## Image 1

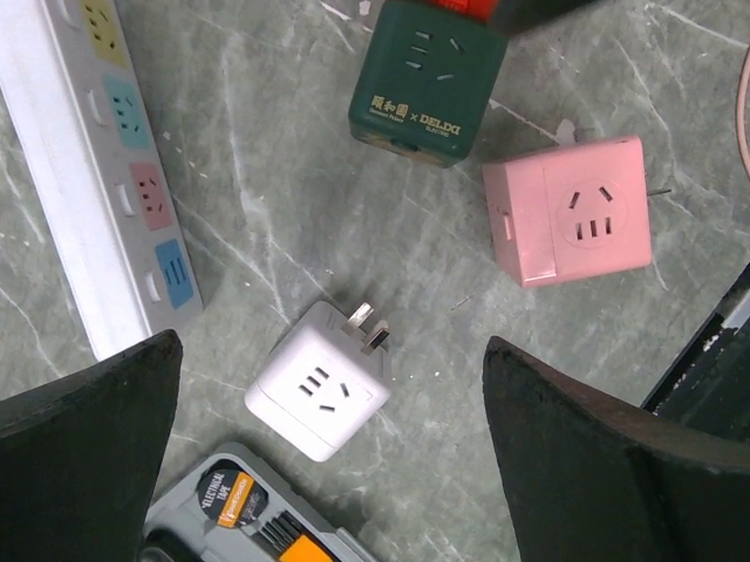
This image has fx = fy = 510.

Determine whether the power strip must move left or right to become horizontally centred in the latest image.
right

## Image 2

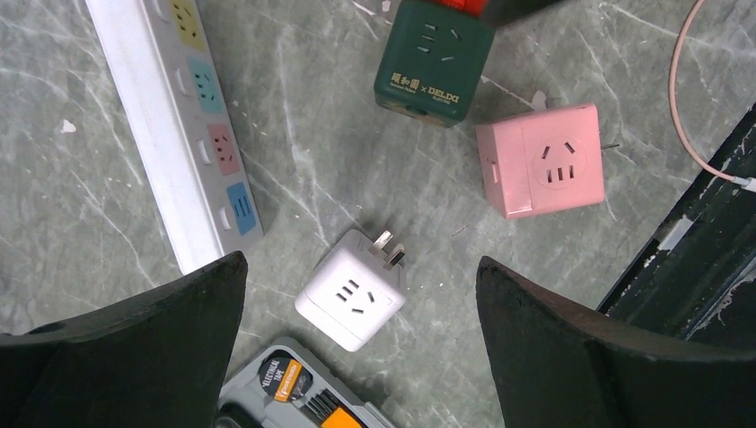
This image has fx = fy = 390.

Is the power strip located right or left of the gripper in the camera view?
left

